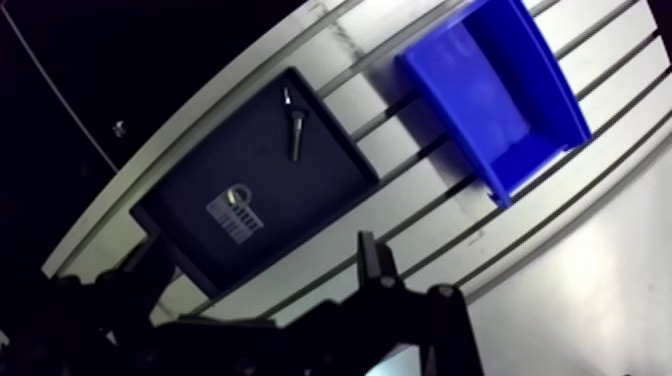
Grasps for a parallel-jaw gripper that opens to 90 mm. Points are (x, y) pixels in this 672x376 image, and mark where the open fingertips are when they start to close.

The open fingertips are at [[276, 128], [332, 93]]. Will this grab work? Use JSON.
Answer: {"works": true}

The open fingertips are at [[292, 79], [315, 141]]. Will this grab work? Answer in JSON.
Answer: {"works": false, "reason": "finger_hits_object"}

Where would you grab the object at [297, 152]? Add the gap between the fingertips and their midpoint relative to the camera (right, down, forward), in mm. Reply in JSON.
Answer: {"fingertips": [[280, 167], [350, 115]], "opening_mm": 77, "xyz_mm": [-15, -50, 334]}

